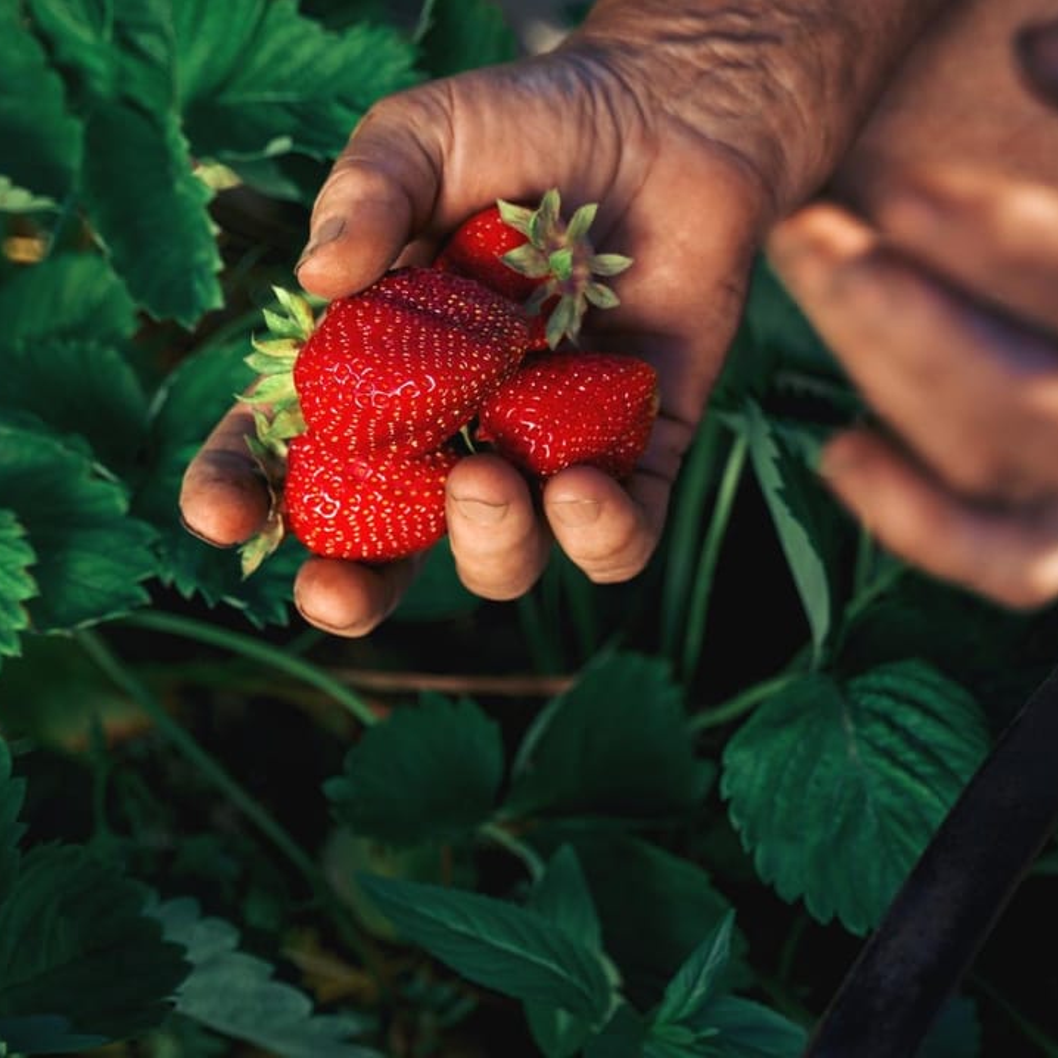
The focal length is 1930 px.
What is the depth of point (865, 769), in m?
0.39
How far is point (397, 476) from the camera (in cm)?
35.8
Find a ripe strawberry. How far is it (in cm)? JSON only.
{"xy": [404, 363], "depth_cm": 34.5}
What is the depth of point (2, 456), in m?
0.40
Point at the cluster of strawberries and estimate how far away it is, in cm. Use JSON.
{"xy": [441, 385], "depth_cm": 34.9}
